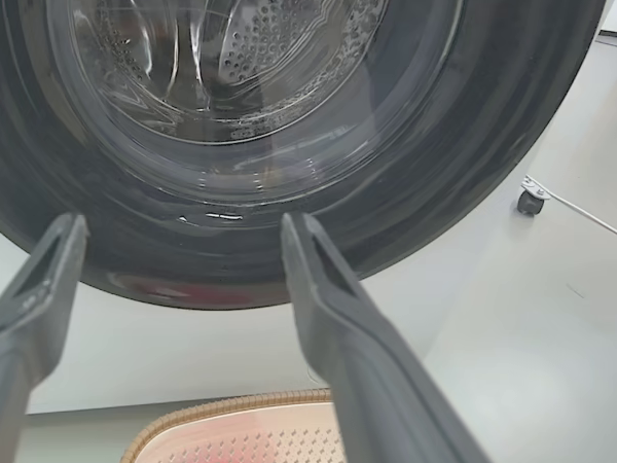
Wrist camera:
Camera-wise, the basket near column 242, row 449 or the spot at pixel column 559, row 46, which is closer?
The spot at pixel column 559, row 46
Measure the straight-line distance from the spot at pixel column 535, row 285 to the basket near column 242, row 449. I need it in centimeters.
77.6 centimeters
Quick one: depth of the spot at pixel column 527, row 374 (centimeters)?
89.2 centimeters
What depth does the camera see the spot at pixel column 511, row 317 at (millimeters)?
1001 millimeters
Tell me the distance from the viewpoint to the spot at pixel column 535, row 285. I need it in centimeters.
111.3 centimeters
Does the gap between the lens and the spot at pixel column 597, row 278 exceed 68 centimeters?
Yep
